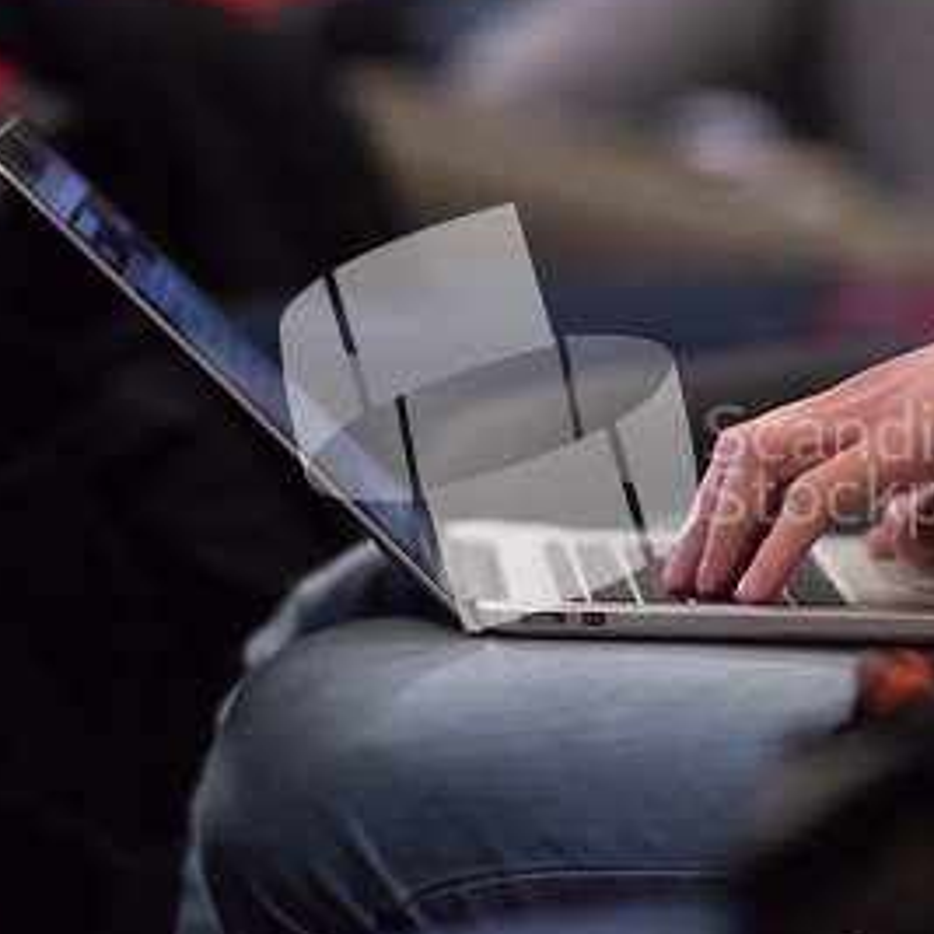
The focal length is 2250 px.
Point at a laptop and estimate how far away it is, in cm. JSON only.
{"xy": [515, 550], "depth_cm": 81.6}
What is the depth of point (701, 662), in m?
0.732
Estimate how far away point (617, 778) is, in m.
0.694
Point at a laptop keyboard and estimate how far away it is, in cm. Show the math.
Pixel: (620, 582)
Edge pixels: (446, 564), (844, 596)
Span in the image = √((844 - 446)² + (596 - 564)²) = 399 px
Actual span ≈ 13.9 cm
Depth = focal length · actual span / span in the image = 2250 · 13.9 / 399 = 78.4 cm
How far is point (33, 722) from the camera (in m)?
0.948
